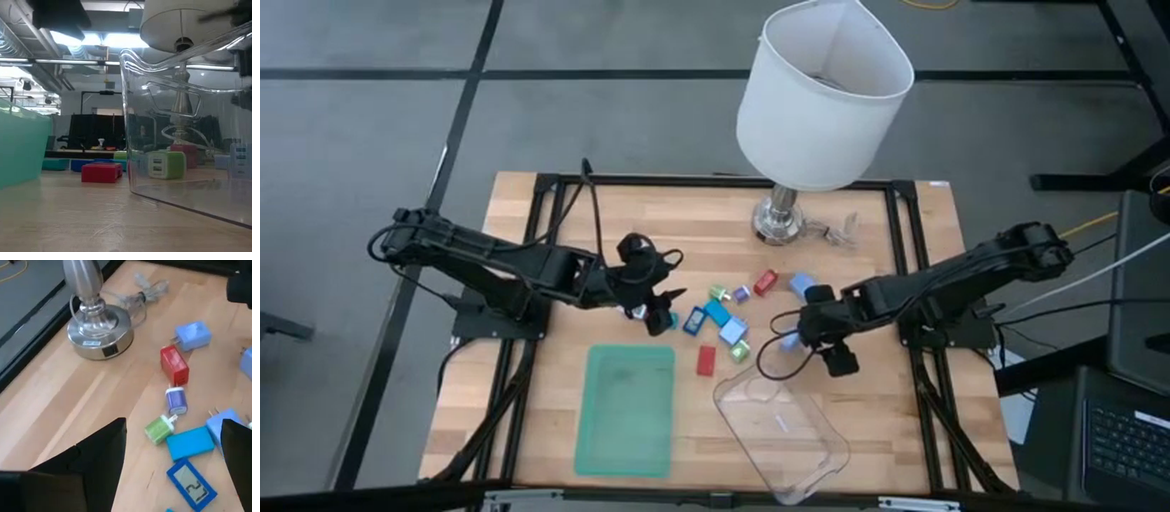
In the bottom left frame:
To line the tool tip up with the green plug at pixel (160, 428), do you move up or down in the image? Reply in plain English.
To face the green plug at pixel (160, 428) head-on, the arm should shift in its camera frame down.
how far forward must the claw go to be level with the green plug at pixel (160, 428)
Use centimeters. Reply in plain English.
Looking down the gripper's axis, the fingertips are behind the green plug at pixel (160, 428) by 18.8 cm.
